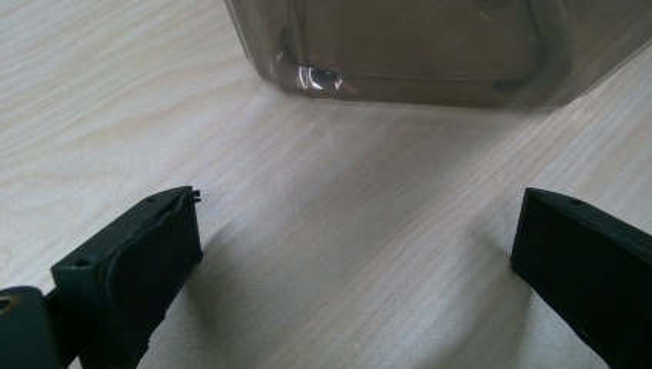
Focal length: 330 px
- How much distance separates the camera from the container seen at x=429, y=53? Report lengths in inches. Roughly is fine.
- 5 inches
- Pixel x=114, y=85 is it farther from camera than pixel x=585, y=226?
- yes
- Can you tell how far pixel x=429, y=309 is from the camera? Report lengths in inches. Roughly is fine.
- 4 inches
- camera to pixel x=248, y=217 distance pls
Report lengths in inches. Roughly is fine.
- 4 inches
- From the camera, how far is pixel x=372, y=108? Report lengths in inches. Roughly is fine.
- 5 inches
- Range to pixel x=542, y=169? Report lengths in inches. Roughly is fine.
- 4 inches
